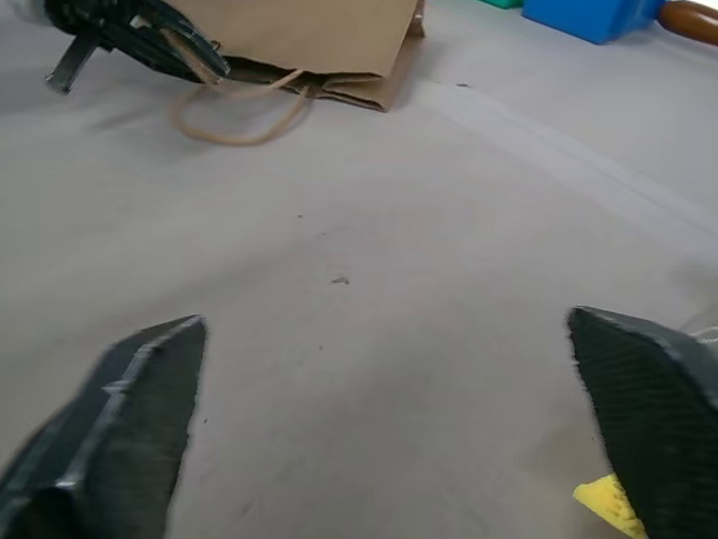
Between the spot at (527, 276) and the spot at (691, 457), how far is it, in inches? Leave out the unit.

7.1

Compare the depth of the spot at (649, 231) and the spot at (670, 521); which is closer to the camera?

spot at (670, 521)

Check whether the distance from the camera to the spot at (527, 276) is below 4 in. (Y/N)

N

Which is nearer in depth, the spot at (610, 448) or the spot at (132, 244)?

spot at (610, 448)

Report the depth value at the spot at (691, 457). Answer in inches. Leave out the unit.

2.7

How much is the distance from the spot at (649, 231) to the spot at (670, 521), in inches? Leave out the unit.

9.6

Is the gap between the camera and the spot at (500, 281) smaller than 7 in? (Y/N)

N

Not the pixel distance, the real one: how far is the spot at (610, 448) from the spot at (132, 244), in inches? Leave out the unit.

8.3

